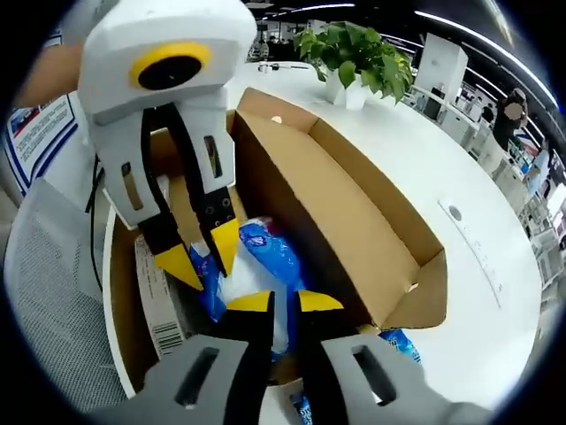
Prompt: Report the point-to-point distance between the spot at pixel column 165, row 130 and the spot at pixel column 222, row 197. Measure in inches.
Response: approx 7 inches

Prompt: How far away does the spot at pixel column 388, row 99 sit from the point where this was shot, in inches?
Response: Approximately 28 inches.

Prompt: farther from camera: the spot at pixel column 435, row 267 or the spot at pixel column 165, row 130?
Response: The spot at pixel column 165, row 130 is deeper.

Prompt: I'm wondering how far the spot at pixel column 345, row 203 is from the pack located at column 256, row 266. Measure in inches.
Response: roughly 4 inches

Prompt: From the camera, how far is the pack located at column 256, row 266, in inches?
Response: Roughly 6 inches.

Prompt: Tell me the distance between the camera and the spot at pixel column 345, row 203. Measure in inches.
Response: 7 inches or so.

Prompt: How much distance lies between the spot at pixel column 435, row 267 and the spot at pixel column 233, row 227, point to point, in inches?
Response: I get 7 inches.

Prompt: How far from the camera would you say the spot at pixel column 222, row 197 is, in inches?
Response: 4 inches from the camera.

